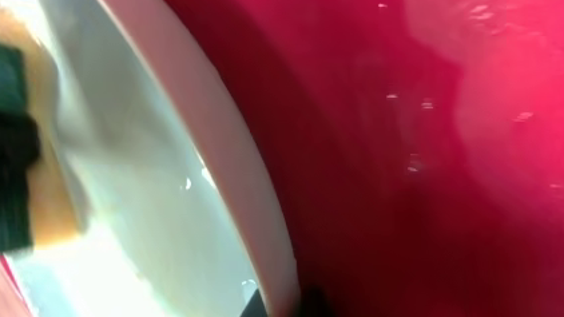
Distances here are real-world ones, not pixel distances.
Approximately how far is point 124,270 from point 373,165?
0.408ft

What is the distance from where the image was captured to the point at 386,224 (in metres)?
0.077

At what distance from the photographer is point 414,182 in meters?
0.071

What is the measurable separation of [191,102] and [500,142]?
0.056 meters

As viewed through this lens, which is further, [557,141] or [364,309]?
[364,309]

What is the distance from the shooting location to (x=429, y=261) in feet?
0.242

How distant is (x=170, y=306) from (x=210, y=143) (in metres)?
0.088

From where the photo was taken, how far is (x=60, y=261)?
7.13 inches

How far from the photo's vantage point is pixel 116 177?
14.5 centimetres

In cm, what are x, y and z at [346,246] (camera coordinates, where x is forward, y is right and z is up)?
(8.5, 1.3, -1.7)

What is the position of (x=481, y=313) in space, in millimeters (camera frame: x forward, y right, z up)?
(70, 33, -25)

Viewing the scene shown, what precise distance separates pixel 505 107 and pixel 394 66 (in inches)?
0.68

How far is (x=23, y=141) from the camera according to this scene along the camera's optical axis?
15.8cm

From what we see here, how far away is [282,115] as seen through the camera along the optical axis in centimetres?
8.6

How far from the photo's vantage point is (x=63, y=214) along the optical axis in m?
0.170

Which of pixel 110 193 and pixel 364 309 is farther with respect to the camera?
pixel 110 193

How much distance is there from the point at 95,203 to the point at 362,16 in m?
0.130

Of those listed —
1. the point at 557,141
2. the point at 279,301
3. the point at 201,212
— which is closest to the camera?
the point at 557,141

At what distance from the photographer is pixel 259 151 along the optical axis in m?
0.095

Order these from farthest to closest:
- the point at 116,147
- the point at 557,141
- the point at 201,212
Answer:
the point at 116,147 > the point at 201,212 > the point at 557,141

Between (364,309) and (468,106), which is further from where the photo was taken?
(364,309)

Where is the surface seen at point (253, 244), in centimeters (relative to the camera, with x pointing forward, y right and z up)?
(8.3, -0.5, -1.6)

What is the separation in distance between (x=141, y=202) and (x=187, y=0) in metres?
0.072
